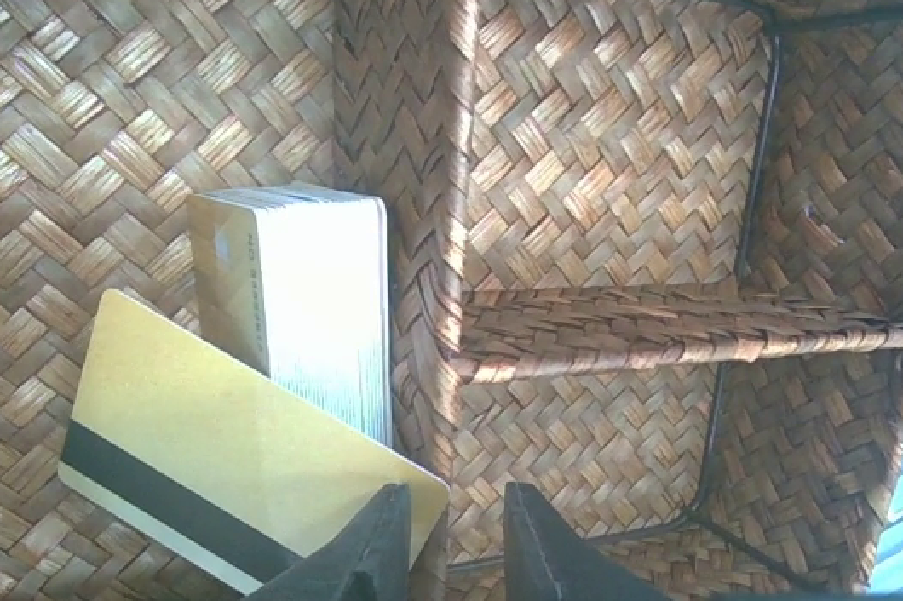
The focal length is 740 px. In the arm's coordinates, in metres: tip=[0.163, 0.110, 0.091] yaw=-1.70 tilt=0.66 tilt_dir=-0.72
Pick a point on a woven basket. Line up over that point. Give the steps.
Woven basket: pixel (668, 167)
Going straight down, the gripper lands at: (425, 490)
Offset right in the picture: about 0.117 m
Offset up in the picture: about 0.059 m
Picture right, in the arm's axes = (cos(yaw), sin(yaw)) = (cos(-1.70), sin(-1.70)) = (-0.129, -0.992)
Picture up, in the arm's axes = (-sin(yaw), cos(yaw)) = (0.992, -0.129)
Move = offset right * picture right + offset up * picture up = 0.117 * (-0.129, -0.992) + 0.059 * (0.992, -0.129) = (0.043, -0.124) m
Goal = tip + move = (0.163, 0.110) + (0.043, -0.124) = (0.206, -0.014) m
Distance to move = sqrt(0.043^2 + (-0.124)^2) = 0.131 m
Already lined up (within 0.02 m)? 0.131 >= 0.02, so no
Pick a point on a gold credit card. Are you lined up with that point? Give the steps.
Gold credit card: pixel (207, 455)
Going straight down, the gripper lands at: (425, 490)
Offset right in the picture: about -0.040 m
Offset up in the picture: about 0.003 m
Picture right, in the arm's axes = (cos(yaw), sin(yaw)) = (cos(-1.70), sin(-1.70)) = (-0.129, -0.992)
Picture up, in the arm's axes = (-sin(yaw), cos(yaw)) = (0.992, -0.129)
Move = offset right * picture right + offset up * picture up = -0.040 * (-0.129, -0.992) + 0.003 * (0.992, -0.129) = (0.008, 0.039) m
Goal = tip + move = (0.163, 0.110) + (0.008, 0.039) = (0.171, 0.149) m
Distance to move = sqrt(0.008^2 + 0.039^2) = 0.040 m
Lined up (within 0.02 m)? 0.040 >= 0.02, so no
